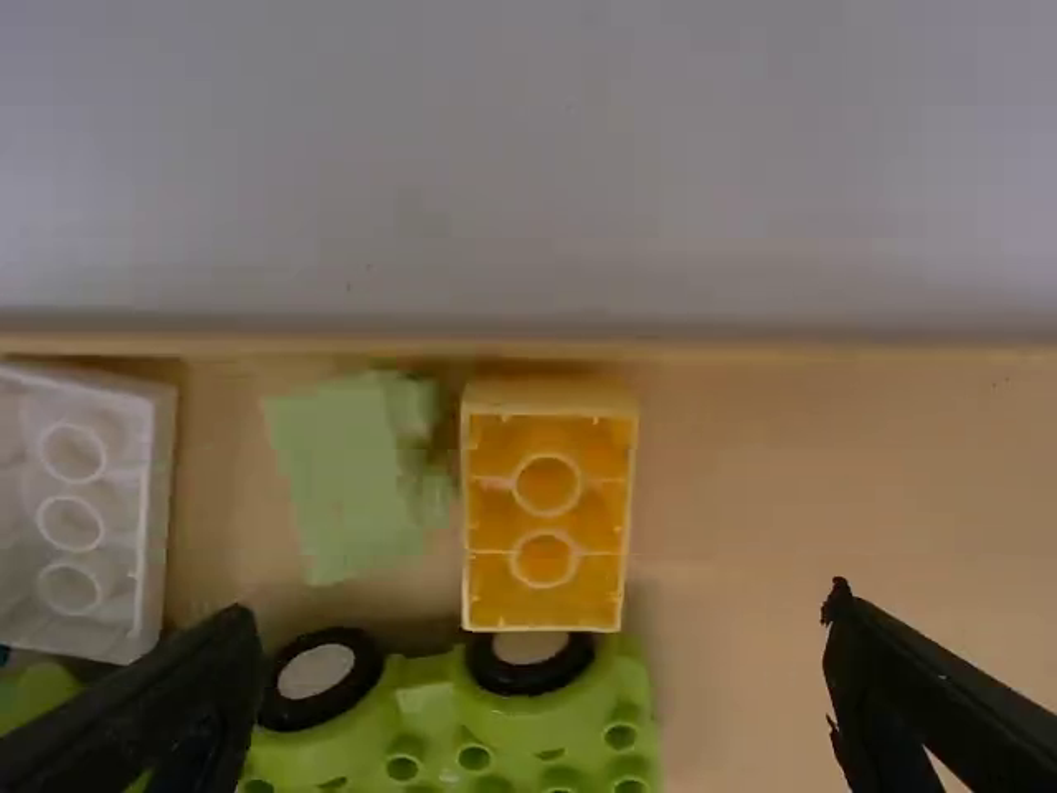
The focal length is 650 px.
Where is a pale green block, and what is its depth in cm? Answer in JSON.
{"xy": [349, 471], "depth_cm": 12.9}
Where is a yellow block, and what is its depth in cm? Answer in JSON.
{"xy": [545, 504], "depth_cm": 12.5}
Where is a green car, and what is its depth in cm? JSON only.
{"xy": [481, 734], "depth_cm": 13.8}
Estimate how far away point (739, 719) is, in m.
0.17
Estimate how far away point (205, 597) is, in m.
0.15
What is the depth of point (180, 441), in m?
0.14
